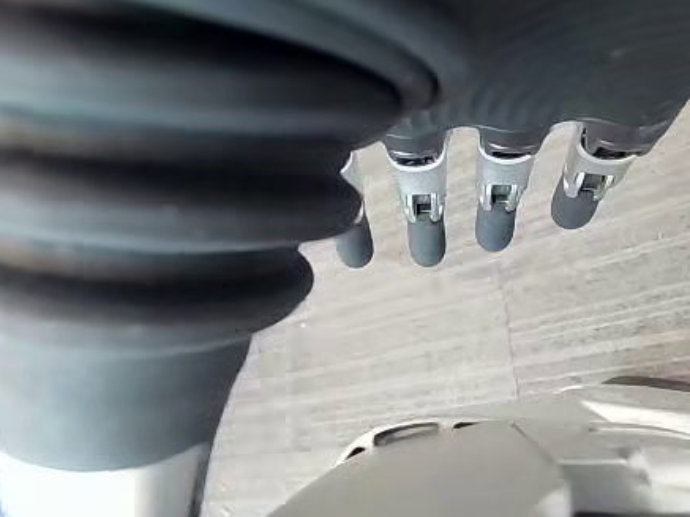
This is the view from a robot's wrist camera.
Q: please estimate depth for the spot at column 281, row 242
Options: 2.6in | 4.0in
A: 2.6in
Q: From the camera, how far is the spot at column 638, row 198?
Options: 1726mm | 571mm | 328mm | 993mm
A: 571mm
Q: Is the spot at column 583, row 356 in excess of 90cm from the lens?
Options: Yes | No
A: No
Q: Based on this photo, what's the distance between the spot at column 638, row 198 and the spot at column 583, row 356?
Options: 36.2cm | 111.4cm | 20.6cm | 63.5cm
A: 20.6cm
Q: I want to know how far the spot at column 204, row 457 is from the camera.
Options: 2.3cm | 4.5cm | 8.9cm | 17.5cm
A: 8.9cm
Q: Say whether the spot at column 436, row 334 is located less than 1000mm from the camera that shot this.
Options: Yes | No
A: Yes
